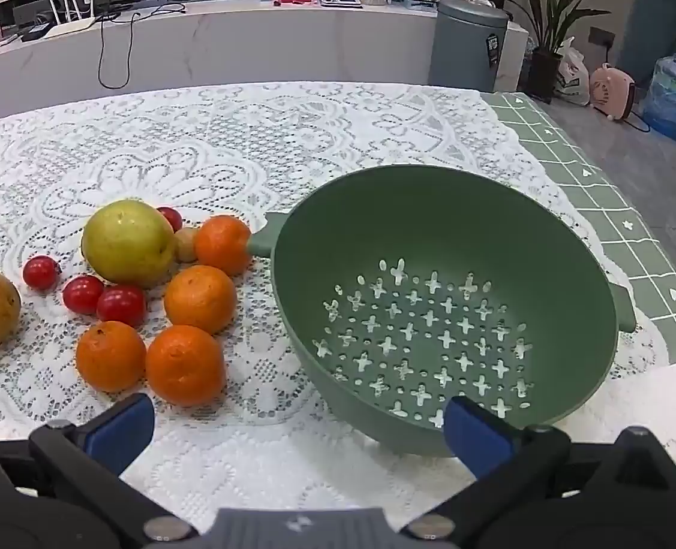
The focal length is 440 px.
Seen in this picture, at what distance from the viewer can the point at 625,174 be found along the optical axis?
4.578ft

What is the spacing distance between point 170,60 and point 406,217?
4.894 feet

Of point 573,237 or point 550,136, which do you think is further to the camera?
point 550,136

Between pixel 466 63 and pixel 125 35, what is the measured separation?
120.4 centimetres

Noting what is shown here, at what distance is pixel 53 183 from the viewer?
407 millimetres

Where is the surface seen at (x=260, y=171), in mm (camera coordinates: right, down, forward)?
(-75, -101, 429)

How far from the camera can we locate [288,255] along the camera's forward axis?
25.3 centimetres

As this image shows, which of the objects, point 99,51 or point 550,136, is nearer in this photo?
point 550,136

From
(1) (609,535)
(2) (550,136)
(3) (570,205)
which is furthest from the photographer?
(2) (550,136)

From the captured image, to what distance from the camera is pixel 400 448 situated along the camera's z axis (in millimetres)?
204

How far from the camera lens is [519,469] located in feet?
0.241

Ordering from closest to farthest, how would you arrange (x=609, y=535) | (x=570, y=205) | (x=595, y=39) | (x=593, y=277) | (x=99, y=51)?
(x=609, y=535), (x=593, y=277), (x=570, y=205), (x=99, y=51), (x=595, y=39)

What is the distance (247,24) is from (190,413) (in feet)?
4.971

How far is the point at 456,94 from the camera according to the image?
61.1 centimetres

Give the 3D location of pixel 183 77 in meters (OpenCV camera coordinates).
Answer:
(-0.557, -0.738, 1.487)

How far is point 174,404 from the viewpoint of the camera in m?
0.237

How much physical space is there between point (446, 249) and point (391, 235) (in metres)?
0.044

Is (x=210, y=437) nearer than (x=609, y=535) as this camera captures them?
No

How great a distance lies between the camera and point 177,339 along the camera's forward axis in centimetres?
23.6

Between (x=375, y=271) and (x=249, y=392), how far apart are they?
0.127 metres

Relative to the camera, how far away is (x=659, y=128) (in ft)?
5.817

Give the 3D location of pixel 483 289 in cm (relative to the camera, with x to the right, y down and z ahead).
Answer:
(10.9, 1.1, 32.4)

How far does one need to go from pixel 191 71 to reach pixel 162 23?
0.221 metres
